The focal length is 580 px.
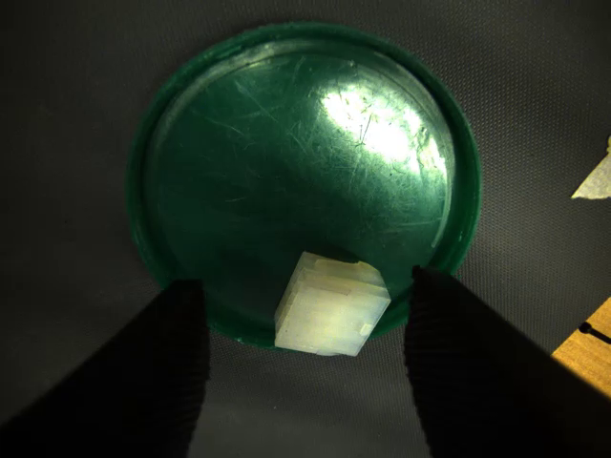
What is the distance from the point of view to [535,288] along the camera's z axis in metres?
0.17

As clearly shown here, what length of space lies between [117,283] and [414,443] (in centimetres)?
10.3

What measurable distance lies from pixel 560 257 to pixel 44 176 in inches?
5.46

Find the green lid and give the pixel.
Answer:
(286, 172)

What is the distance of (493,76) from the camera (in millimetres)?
139

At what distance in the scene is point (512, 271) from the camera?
0.16 meters

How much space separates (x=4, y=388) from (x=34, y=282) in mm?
40

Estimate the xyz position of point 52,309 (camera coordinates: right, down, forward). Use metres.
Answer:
(-0.071, 0.023, 0.164)

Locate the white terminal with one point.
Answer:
(332, 306)

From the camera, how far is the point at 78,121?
0.14 m

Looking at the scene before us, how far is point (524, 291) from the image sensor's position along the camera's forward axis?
16.6 centimetres

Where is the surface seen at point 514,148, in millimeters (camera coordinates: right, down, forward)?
(52, -20, 147)

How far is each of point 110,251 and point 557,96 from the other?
121mm

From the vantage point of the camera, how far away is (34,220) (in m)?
0.15

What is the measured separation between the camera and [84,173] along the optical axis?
0.15 meters

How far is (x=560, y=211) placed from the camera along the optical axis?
155 mm
